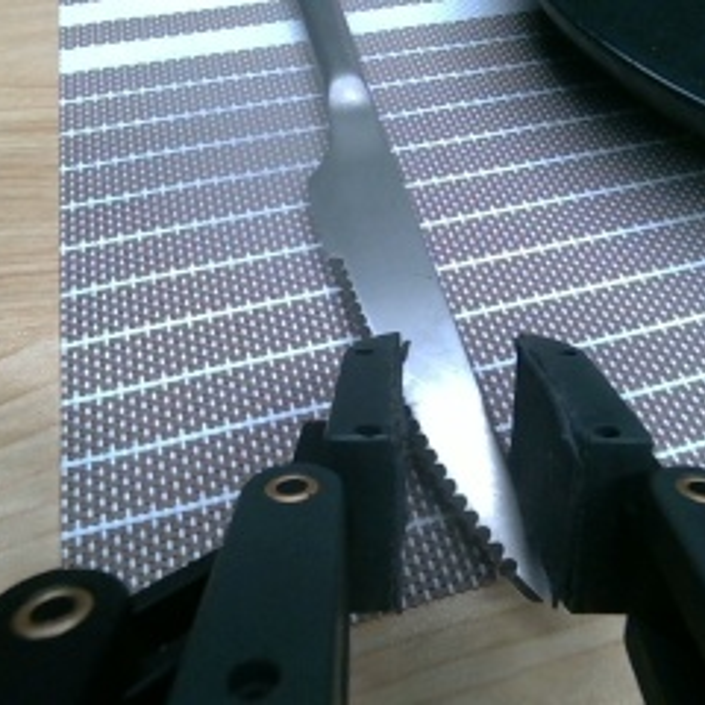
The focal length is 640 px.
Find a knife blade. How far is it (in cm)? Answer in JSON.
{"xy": [362, 218], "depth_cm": 12.4}
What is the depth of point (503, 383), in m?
0.103
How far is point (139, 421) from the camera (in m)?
0.113
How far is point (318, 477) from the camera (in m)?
0.070
